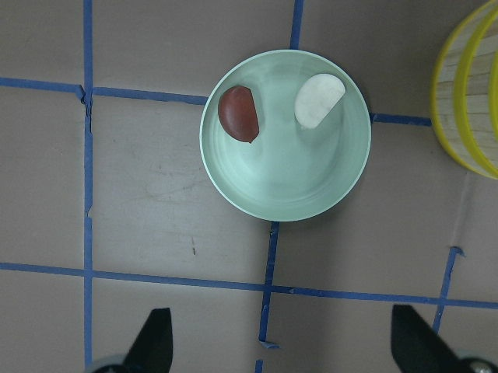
distance from camera to the green bowl near column 288, row 176 - 45.2 cm
the green bowl near column 288, row 176 width, estimated - 19.9 cm
